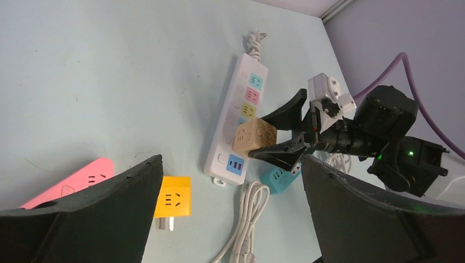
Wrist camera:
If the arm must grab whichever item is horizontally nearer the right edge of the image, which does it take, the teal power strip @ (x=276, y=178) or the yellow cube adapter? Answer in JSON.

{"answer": "the teal power strip"}

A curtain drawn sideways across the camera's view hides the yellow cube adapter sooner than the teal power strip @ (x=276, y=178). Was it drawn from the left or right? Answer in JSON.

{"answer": "left"}

